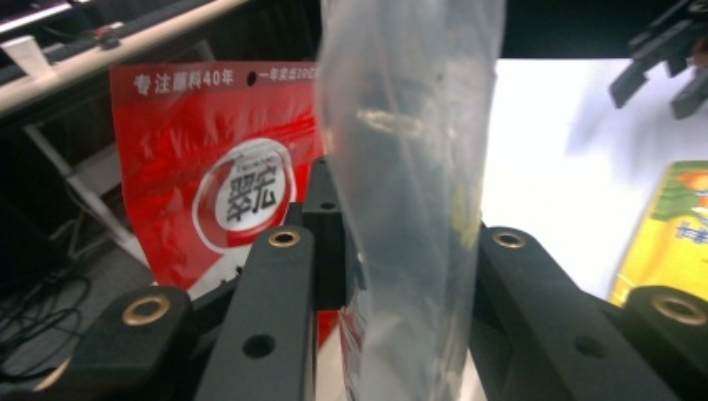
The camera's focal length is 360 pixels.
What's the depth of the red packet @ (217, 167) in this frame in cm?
18.8 cm
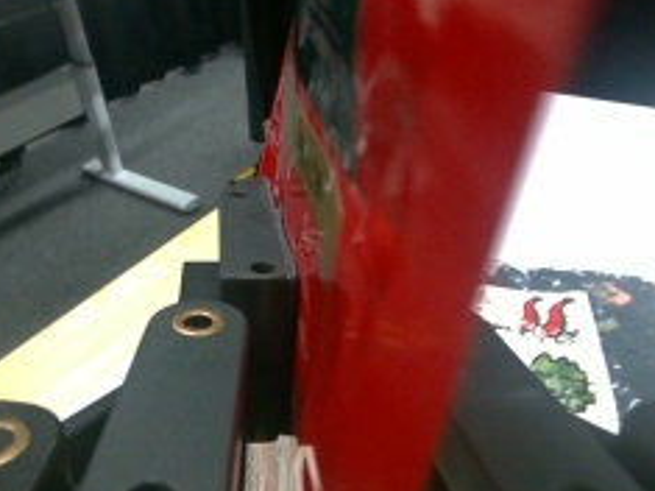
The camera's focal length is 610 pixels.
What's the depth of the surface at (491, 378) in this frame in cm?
7.1 cm
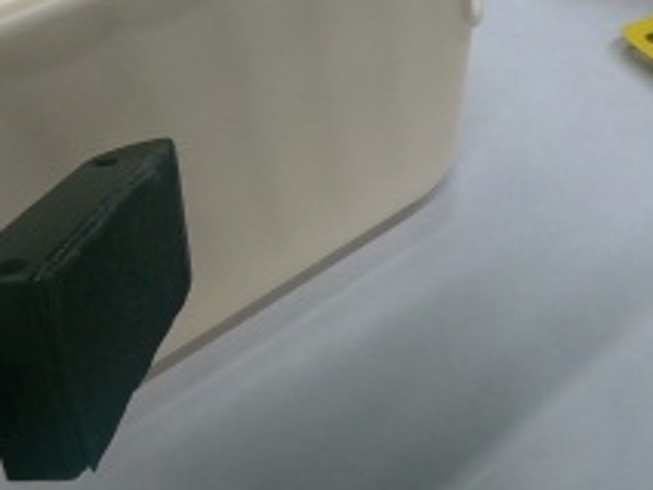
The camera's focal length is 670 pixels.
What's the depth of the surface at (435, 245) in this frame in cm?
16.4 cm
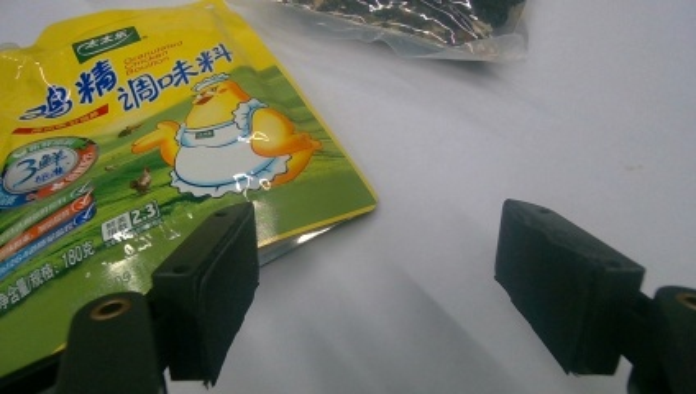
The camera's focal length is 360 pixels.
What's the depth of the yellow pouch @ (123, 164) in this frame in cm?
13.7 cm
